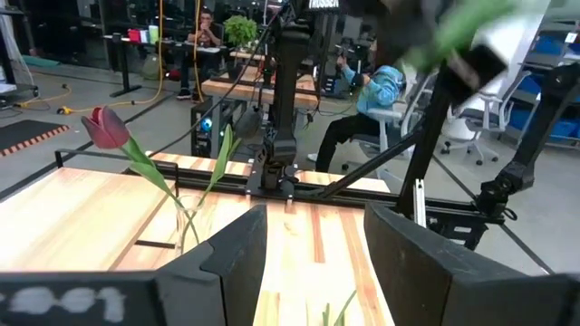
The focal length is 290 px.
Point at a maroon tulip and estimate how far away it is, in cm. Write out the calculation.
Pixel: (110, 135)
Edges: (93, 110), (118, 147)
Apparent span = √((118 − 93)² + (147 − 110)²) = 45 px
Real span ≈ 4.6 cm
Depth = focal length × real span / apparent span = 290 × 4.6 / 45 = 29.6 cm
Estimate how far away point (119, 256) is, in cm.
34.0
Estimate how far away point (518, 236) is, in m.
2.305
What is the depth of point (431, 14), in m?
0.252
